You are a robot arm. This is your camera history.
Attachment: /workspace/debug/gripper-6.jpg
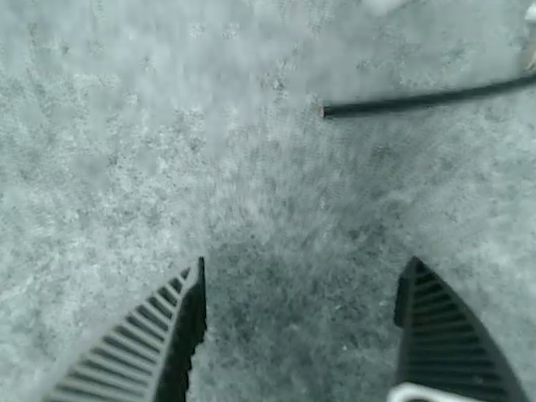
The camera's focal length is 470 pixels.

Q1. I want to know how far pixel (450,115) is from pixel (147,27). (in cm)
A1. Around 10.4 cm.

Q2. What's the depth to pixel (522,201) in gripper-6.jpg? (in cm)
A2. Around 16.0 cm.

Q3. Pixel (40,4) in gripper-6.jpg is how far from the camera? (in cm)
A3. Around 15.3 cm.

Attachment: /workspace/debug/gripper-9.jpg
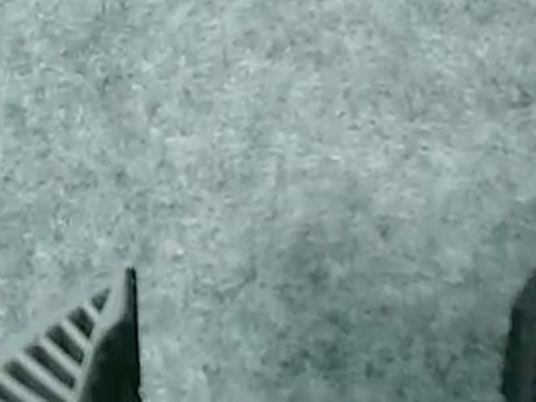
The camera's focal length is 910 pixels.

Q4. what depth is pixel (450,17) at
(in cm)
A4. Around 16.1 cm.

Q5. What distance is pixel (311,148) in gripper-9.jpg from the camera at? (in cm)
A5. Around 16.0 cm.

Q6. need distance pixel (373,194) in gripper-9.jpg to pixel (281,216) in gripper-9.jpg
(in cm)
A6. Around 1.6 cm.

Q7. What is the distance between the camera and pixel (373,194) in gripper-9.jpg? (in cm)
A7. Around 15.7 cm.

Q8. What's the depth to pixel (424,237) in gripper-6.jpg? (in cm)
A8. Around 15.8 cm.

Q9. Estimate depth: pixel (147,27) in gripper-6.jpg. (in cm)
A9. Around 15.4 cm.

